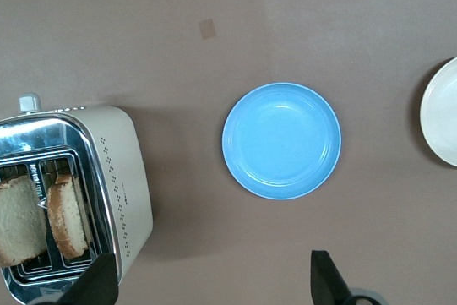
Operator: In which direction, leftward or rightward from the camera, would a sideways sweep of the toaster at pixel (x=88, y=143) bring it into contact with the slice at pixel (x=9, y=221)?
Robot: leftward
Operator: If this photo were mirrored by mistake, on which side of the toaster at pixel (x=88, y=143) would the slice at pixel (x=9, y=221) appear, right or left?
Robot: right
